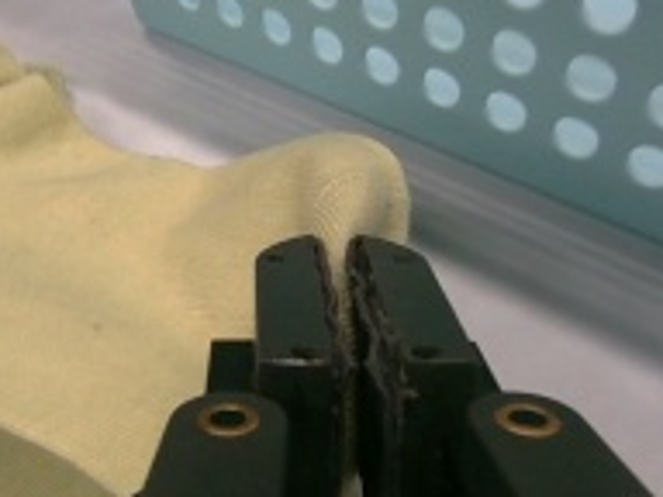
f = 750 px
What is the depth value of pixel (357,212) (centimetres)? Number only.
11.5

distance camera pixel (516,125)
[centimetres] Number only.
15.9

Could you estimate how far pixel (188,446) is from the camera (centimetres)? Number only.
6.5

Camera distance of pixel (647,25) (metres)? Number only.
0.125

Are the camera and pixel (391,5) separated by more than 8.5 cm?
Yes

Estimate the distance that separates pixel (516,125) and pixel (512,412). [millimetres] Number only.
99

